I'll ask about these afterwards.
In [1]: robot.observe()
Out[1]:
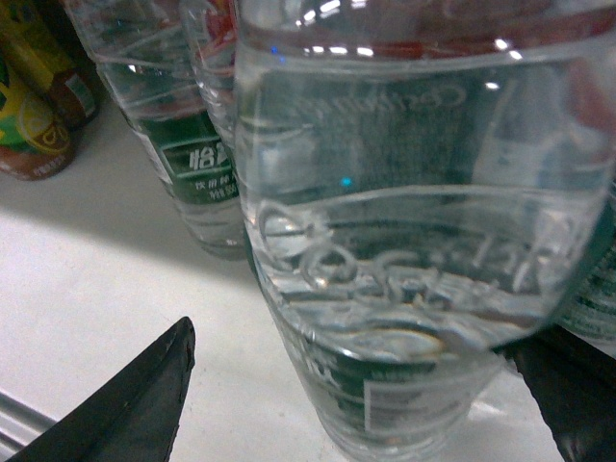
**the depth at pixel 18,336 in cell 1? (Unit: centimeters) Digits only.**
24.1

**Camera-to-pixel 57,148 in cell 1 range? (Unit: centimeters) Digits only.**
32.2

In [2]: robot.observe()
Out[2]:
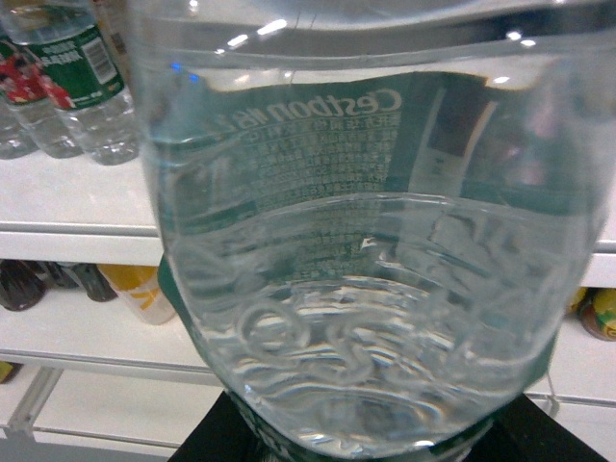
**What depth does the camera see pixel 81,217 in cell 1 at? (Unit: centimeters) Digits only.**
30.0

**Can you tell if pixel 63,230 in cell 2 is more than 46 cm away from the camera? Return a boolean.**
false

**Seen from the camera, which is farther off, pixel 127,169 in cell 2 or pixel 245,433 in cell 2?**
pixel 127,169 in cell 2

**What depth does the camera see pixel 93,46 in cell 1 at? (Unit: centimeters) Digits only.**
15.2

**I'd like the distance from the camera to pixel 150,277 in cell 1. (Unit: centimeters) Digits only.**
25.7

